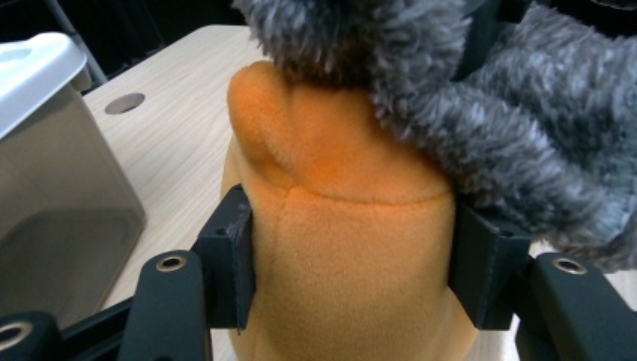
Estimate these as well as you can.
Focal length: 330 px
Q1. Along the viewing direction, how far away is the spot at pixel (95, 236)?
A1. Approx. 20.5 cm

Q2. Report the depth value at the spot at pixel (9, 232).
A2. Approx. 14.9 cm

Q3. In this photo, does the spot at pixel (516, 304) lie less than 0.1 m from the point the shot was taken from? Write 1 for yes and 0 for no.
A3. 1

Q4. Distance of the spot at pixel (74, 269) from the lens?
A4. Approx. 18.9 cm

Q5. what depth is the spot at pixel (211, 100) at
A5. Approx. 38.4 cm

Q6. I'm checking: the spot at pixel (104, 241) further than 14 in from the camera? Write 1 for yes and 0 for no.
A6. 0

